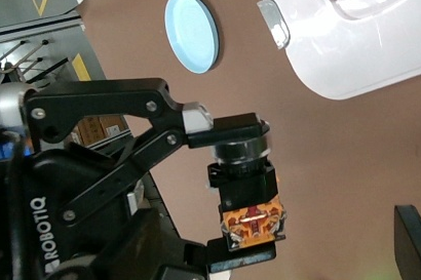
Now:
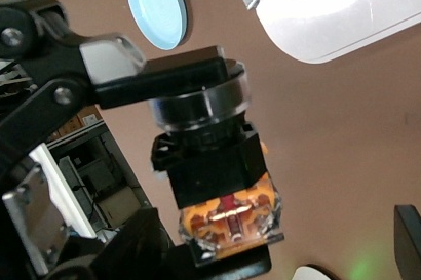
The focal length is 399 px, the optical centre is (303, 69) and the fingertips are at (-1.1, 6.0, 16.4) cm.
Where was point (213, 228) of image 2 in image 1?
[241, 226]
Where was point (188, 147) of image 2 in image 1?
[232, 174]
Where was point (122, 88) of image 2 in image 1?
[203, 137]
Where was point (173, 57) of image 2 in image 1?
[229, 119]
